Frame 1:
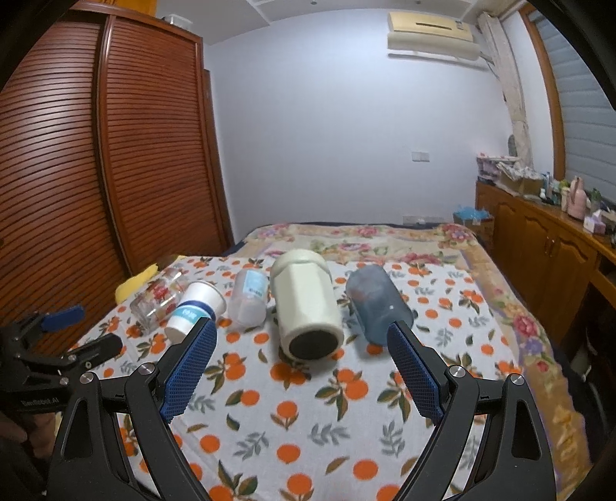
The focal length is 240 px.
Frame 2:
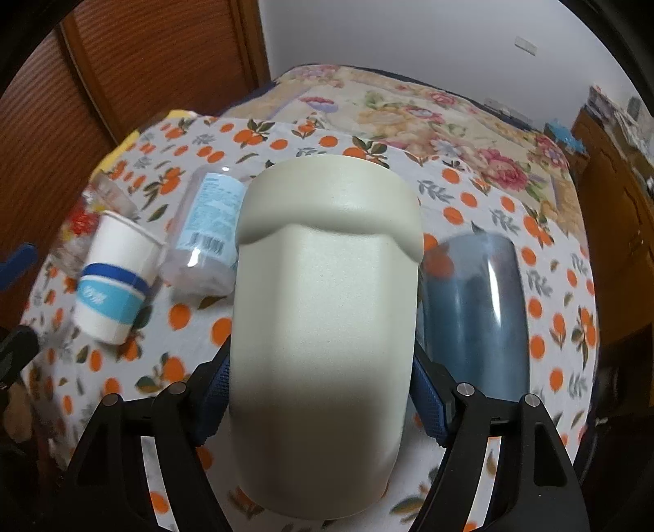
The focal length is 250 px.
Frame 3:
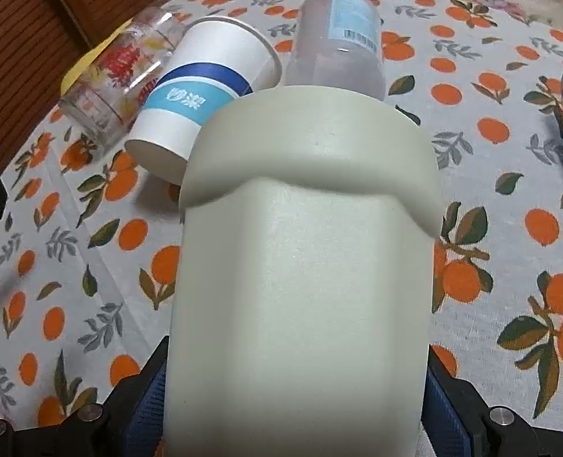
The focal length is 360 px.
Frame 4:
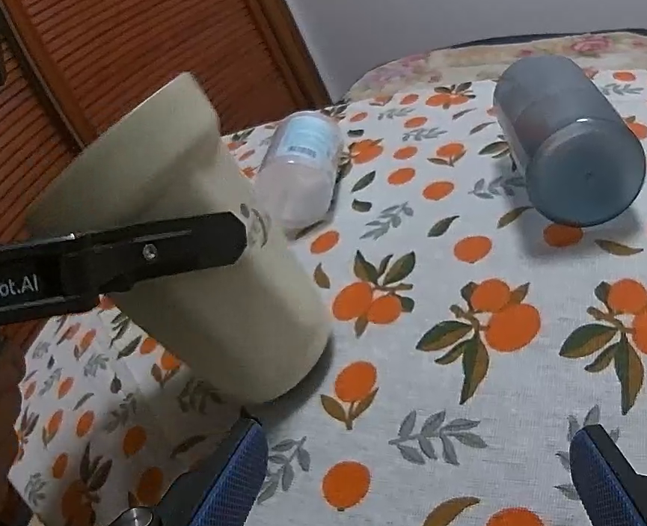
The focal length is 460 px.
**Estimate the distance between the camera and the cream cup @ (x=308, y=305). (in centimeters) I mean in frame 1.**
24.8 cm

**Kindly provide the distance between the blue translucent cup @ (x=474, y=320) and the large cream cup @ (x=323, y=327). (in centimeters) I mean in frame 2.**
7.9 cm

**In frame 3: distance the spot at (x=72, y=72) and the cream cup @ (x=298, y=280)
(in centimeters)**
65.7 cm

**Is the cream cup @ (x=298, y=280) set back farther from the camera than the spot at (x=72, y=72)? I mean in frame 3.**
No

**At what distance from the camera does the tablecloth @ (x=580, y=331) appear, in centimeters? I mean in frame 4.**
16.8 cm

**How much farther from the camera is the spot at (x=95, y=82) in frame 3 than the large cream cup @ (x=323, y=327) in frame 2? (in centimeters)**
14.1 cm

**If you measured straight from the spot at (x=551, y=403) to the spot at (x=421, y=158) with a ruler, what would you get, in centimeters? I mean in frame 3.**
12.0 cm

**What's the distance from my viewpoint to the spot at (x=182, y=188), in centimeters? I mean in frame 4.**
14.6 cm

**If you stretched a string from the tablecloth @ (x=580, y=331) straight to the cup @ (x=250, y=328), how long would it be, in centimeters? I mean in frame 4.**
13.6 cm

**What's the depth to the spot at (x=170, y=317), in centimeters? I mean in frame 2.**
16.6 cm

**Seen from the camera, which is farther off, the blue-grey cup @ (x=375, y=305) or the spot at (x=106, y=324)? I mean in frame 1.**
The spot at (x=106, y=324)

